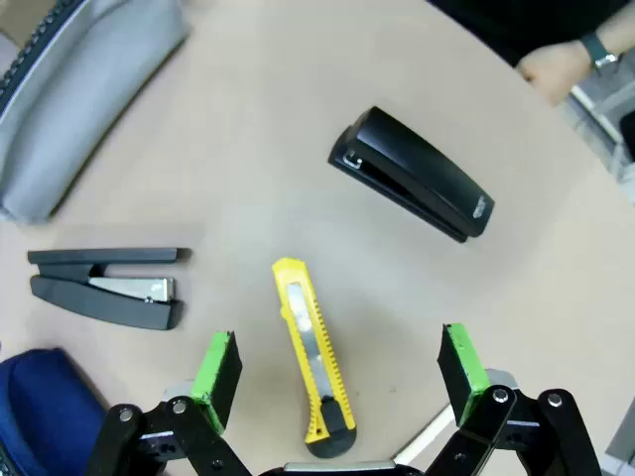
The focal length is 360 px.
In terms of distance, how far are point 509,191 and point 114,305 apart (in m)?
0.32

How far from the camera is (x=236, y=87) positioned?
0.838 ft

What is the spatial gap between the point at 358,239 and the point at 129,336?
0.18 metres

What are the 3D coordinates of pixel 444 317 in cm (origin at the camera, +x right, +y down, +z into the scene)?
(9.5, 5.4, 25.7)

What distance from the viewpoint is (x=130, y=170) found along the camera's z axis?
0.24 meters

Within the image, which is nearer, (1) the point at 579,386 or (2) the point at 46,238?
(2) the point at 46,238

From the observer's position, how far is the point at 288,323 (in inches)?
9.61

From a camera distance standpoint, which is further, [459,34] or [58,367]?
[459,34]

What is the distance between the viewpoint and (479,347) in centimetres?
25.8

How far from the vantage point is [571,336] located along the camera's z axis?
27.0cm

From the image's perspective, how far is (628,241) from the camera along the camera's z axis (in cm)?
29.1

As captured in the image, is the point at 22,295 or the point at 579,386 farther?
the point at 579,386

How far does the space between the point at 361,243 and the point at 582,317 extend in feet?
0.76

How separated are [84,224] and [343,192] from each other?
0.641 feet

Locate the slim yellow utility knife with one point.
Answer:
(308,347)

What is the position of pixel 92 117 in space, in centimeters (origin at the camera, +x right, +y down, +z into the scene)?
(-15.7, -9.0, 20.9)

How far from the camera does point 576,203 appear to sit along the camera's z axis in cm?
28.4

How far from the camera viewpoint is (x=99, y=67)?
0.639 ft
